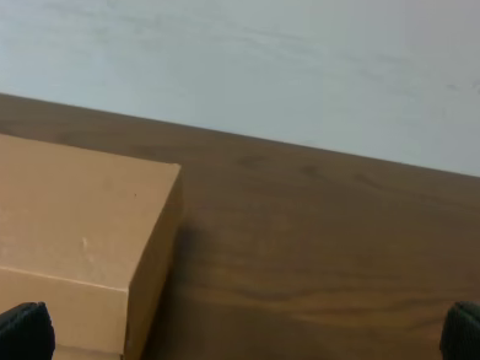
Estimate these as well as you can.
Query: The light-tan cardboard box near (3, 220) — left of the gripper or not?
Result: Yes
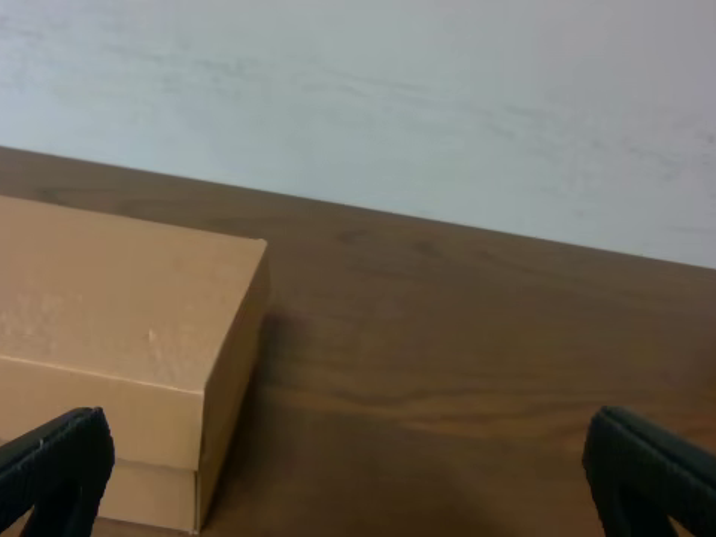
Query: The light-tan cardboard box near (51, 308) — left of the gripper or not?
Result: Yes
